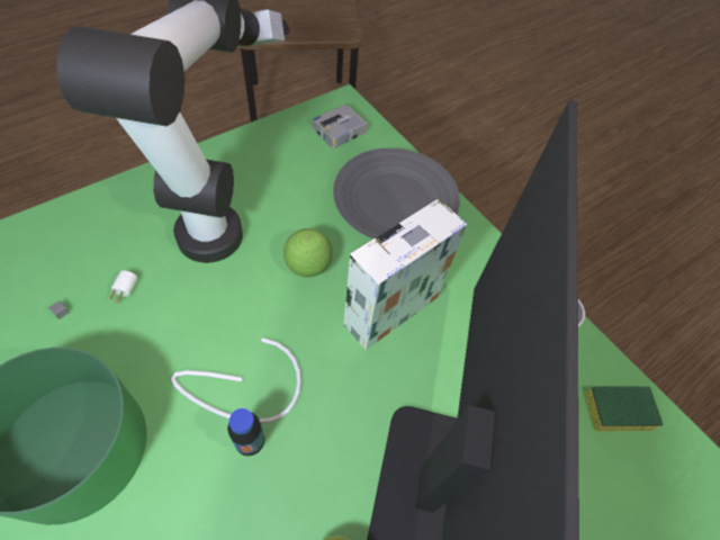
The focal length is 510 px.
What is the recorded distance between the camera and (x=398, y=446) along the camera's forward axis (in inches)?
28.77

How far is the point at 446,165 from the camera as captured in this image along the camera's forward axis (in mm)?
2100

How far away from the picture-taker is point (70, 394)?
2.440ft

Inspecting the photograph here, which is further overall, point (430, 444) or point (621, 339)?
point (621, 339)

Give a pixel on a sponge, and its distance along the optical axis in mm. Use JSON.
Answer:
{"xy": [623, 408], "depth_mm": 765}

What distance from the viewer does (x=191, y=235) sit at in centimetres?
86.9

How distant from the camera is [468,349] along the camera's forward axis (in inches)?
28.24

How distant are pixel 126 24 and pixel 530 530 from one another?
2822mm

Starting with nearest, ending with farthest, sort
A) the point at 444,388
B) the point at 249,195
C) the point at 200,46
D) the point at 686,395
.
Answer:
the point at 200,46
the point at 444,388
the point at 249,195
the point at 686,395

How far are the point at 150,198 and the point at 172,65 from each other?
456 millimetres

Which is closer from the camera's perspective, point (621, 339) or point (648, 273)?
point (621, 339)

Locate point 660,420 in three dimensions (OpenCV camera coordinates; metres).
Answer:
(0.449, 0.224, 0.759)

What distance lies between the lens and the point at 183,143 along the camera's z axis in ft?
2.14

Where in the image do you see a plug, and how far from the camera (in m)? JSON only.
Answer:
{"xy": [123, 285], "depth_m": 0.822}

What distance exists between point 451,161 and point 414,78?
0.55 m

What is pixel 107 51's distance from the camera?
508 mm

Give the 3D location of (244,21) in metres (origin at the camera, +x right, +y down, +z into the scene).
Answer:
(-0.209, -0.449, 0.922)

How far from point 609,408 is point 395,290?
37.5cm

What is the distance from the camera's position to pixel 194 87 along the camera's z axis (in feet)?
7.40

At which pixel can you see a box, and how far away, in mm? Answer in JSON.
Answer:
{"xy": [340, 126], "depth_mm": 1059}
